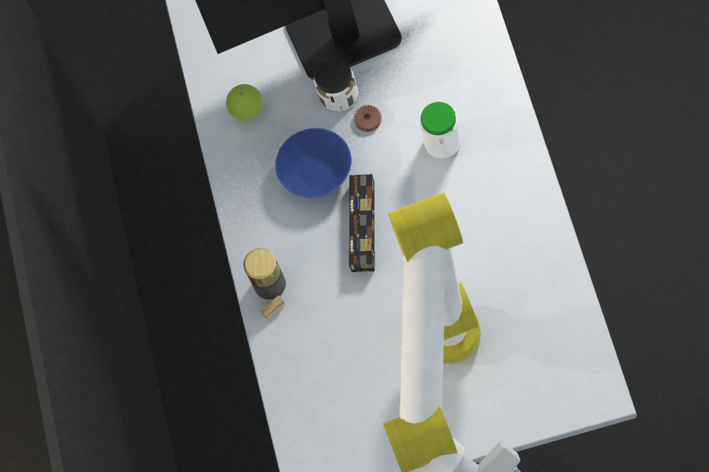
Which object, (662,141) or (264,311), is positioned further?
(662,141)

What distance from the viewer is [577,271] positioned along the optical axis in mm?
3491

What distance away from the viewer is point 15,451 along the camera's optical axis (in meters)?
4.45

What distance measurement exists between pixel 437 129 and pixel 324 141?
0.27 m

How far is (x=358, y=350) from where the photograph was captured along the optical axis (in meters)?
3.49

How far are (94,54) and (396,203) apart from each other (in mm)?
1578

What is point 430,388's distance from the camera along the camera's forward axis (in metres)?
2.93

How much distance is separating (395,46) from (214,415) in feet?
3.88

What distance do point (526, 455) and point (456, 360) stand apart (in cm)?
91.8

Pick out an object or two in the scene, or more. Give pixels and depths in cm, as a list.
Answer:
- can (264, 273): 344.5 cm
- box (361, 223): 355.1 cm

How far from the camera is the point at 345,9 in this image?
11.932ft

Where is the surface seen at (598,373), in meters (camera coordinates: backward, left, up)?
(-3.403, -0.475, -0.268)

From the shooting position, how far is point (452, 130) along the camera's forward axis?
353.5 cm

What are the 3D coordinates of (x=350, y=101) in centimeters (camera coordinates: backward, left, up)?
(-367.4, 0.9, 28.3)

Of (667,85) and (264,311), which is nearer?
(264,311)

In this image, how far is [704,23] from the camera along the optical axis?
467.4cm

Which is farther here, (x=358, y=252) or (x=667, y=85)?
(x=667, y=85)

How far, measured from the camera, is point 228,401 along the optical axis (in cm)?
443.0
